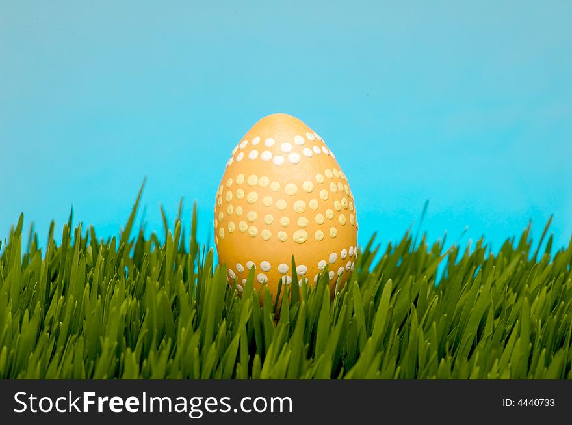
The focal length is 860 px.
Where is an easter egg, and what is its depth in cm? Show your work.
Position in the image: (285, 207)
Edges: (273, 114), (290, 283)
Apparent size = √((290 − 273)² + (283 − 114)²) = 170 px
Real size ≈ 5.2 cm
Depth = focal length × real size ÷ apparent size = 860 × 5.2 ÷ 170 = 26.3 cm
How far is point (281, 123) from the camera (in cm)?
27.0
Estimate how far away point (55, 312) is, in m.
0.248
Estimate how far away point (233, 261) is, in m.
0.266
